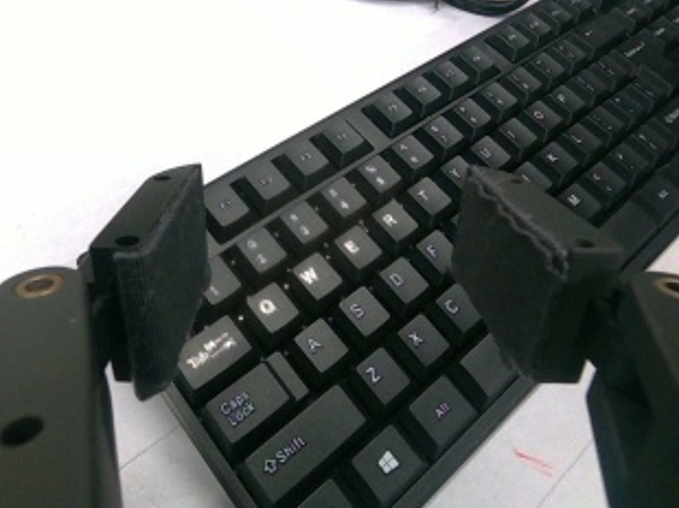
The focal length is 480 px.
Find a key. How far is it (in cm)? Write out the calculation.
Position in the image: (312, 441)
Endpoints: (285, 427), (319, 467)
Size in the image = √((319 − 285)² + (467 − 427)²) = 52 px
Real size ≈ 1.5 cm
Depth = focal length × real size ÷ size in the image = 480 × 1.5 ÷ 52 = 13.8 cm
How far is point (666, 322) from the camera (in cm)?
6.5
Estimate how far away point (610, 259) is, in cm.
7.4
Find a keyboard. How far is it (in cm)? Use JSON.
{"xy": [347, 388], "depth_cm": 14.8}
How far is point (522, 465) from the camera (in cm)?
15.8
